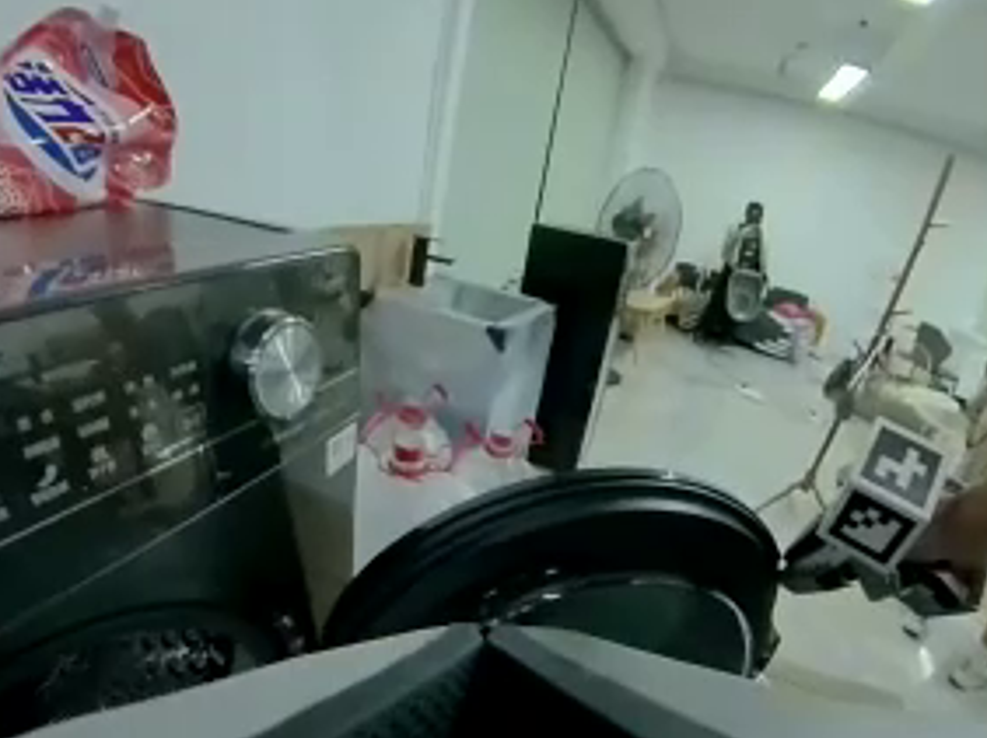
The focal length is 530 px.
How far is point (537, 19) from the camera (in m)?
2.616
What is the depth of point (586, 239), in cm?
203.1
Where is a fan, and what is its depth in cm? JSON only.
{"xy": [638, 215], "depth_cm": 337.0}
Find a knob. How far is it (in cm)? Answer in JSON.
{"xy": [281, 358], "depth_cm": 30.3}
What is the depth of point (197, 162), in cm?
100.7
